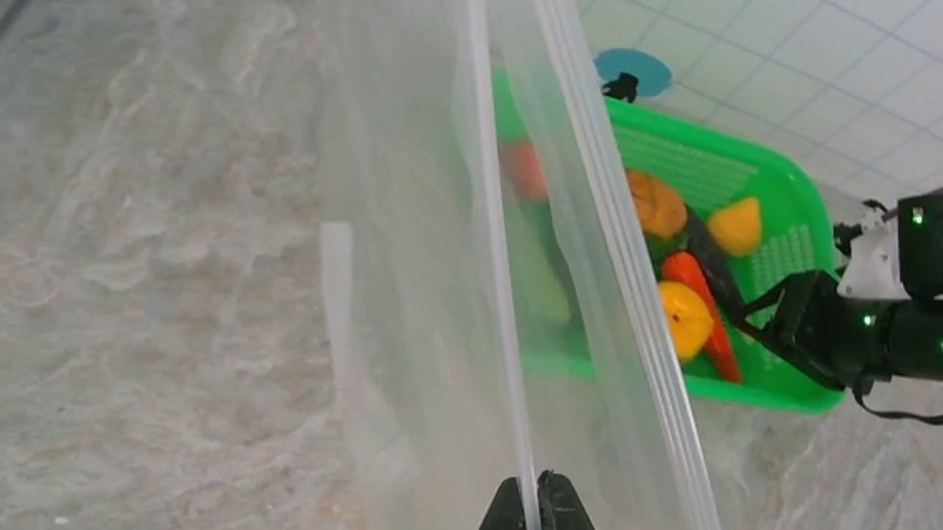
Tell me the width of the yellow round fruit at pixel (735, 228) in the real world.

4.6 centimeters

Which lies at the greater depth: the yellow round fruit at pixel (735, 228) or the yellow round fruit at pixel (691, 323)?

The yellow round fruit at pixel (735, 228)

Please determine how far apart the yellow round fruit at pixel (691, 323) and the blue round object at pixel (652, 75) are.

31.2 centimeters

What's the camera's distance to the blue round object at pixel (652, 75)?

72.1 centimeters

